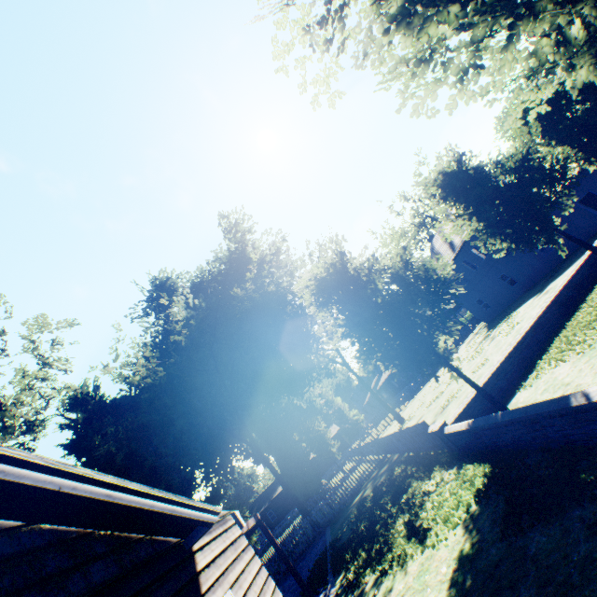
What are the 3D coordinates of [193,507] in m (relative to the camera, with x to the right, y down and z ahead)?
(-1.51, 3.00, 4.28)

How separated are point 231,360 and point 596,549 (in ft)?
75.2

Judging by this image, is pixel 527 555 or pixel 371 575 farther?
pixel 371 575

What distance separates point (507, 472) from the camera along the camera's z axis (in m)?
6.44

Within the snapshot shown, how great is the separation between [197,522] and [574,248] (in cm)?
2924

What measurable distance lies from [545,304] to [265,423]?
35429mm

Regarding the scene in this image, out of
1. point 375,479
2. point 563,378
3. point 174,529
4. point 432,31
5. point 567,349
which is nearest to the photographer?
point 432,31

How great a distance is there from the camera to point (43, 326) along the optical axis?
2291 cm

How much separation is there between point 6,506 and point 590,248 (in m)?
15.4

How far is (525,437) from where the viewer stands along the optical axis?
247 inches

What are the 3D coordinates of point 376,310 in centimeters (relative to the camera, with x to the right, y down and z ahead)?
(245, 37, 939)

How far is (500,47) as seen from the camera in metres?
4.14

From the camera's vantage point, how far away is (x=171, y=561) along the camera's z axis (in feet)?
13.2

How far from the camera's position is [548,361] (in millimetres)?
9234

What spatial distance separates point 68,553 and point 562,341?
41.6 feet

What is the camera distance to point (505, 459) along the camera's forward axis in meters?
6.96

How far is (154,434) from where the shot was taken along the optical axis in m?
30.4

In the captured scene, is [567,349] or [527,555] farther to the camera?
[567,349]

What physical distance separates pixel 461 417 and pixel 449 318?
397 centimetres

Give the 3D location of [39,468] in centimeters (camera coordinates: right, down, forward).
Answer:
(-217, 143, 251)

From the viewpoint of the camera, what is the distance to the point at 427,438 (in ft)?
38.5

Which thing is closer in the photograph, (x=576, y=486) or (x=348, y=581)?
(x=576, y=486)

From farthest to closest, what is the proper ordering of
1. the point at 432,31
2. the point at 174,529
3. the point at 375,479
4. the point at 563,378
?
the point at 375,479, the point at 563,378, the point at 174,529, the point at 432,31
